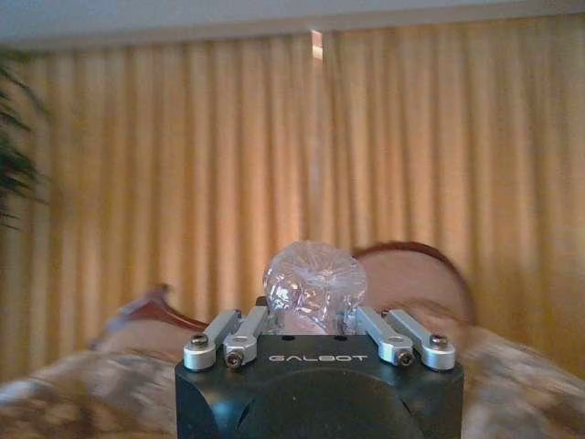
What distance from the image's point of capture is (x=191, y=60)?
2.24 meters

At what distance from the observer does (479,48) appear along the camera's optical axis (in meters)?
2.09

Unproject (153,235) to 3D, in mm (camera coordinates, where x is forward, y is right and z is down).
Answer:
(2210, -838, 84)

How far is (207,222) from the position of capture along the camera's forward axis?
85.65 inches

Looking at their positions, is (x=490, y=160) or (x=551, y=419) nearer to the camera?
(x=551, y=419)

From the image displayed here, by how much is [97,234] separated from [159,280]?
19.97 inches

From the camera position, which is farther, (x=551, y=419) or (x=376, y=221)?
(x=376, y=221)

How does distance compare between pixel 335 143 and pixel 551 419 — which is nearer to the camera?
pixel 551 419

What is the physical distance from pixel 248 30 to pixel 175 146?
823mm

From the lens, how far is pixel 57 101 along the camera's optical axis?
230.8cm

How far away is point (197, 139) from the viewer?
220.7 cm

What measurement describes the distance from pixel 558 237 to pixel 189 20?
2.41 m

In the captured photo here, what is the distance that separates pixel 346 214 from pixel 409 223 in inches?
14.38

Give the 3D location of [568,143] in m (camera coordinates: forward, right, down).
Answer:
(2.019, 1.592, -0.449)

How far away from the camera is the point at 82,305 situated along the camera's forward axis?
7.320ft

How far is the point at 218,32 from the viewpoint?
6.984ft

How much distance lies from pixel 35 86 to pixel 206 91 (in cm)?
113.2

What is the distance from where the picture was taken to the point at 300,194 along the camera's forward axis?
2116mm

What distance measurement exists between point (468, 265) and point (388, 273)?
2.647 feet

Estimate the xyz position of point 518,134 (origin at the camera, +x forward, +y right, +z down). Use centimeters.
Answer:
(204.2, 132.5, -50.1)

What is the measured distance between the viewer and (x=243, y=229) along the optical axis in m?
2.15
